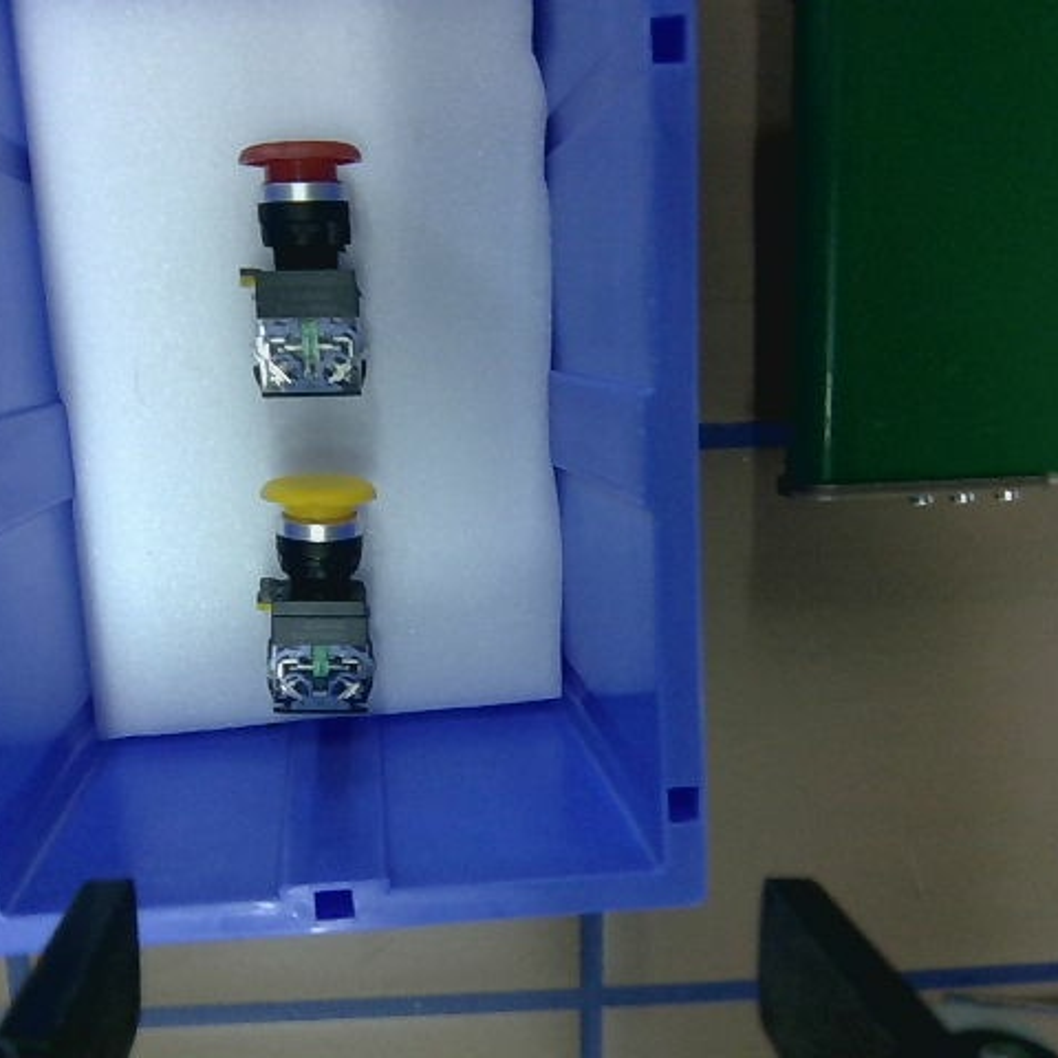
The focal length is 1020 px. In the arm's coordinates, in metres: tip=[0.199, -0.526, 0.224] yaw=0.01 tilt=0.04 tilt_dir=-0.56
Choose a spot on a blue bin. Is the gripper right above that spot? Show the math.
Blue bin: pixel (560, 805)
Spot straight below the gripper: (396, 613)
Error right in the picture ≈ 0.046 m
Error up in the picture ≈ -0.046 m
Picture right, in the arm's axes = (cos(yaw), sin(yaw)) = (cos(0.01), sin(0.01)) = (1.000, 0.010)
Picture up, in the arm's axes = (-sin(yaw), cos(yaw)) = (-0.010, 1.000)
Move = error right × picture right + error up × picture up = 0.046 × (1.000, 0.010) + (-0.046) × (-0.010, 1.000) = (0.046, -0.046) m
New position = tip + move = (0.199, -0.526) + (0.046, -0.046) = (0.245, -0.572) m
Length of the move = √(0.046² + (-0.046)²) = 0.065 m
Lined up (within 0.02 m)? 0.065 ≥ 0.02, so no
